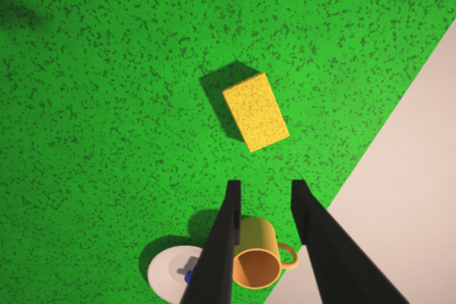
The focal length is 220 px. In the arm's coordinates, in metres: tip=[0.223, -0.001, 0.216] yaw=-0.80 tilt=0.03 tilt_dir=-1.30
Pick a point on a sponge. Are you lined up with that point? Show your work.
Sponge: pixel (256, 111)
Spot straight below the gripper: (250, 117)
Offset right in the picture ≈ 0.008 m
Offset up in the picture ≈ 0.008 m
Picture right, in the arm's axes = (cos(yaw), sin(yaw)) = (cos(-0.80), sin(-0.80)) = (0.697, -0.717)
Picture up, in the arm's axes = (-sin(yaw), cos(yaw)) = (0.717, 0.697)
Move = offset right × picture right + offset up × picture up = 0.008 × (0.697, -0.717) + 0.008 × (0.717, 0.697) = (0.011, 0.000) m
Goal = tip + move = (0.223, -0.001) + (0.011, 0.000) = (0.234, -0.001) m
Distance to move = √(0.011² + 0.000²) = 0.011 m
Lined up (within 0.02 m)? 0.011 < 0.02, so yes
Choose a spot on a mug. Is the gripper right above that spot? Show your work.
Mug: pixel (257, 261)
Spot straight below the gripper: (250, 117)
Offset right in the picture ≈ 0.011 m
Offset up in the picture ≈ -0.277 m
Picture right, in the arm's axes = (cos(yaw), sin(yaw)) = (cos(-0.80), sin(-0.80)) = (0.697, -0.717)
Picture up, in the arm's axes = (-sin(yaw), cos(yaw)) = (0.717, 0.697)
Move = offset right × picture right + offset up × picture up = 0.011 × (0.697, -0.717) + (-0.277) × (0.717, 0.697) = (-0.191, -0.201) m
Goal = tip + move = (0.223, -0.001) + (-0.191, -0.201) = (0.032, -0.202) m
Distance to move = √((-0.191)² + (-0.201)²) = 0.277 m
Lined up (within 0.02 m)? 0.277 ≥ 0.02, so no
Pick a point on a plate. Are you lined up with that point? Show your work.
Plate: pixel (172, 271)
Spot straight below the gripper: (250, 117)
Offset right in the picture ≈ -0.157 m
Offset up in the picture ≈ -0.320 m
Picture right, in the arm's axes = (cos(yaw), sin(yaw)) = (cos(-0.80), sin(-0.80)) = (0.697, -0.717)
Picture up, in the arm's axes = (-sin(yaw), cos(yaw)) = (0.717, 0.697)
Move = offset right × picture right + offset up × picture up = -0.157 × (0.697, -0.717) + (-0.320) × (0.717, 0.697) = (-0.339, -0.110) m
Goal = tip + move = (0.223, -0.001) + (-0.339, -0.110) = (-0.116, -0.111) m
Distance to move = √((-0.339)² + (-0.110)²) = 0.356 m
Lined up (within 0.02 m)? 0.356 ≥ 0.02, so no
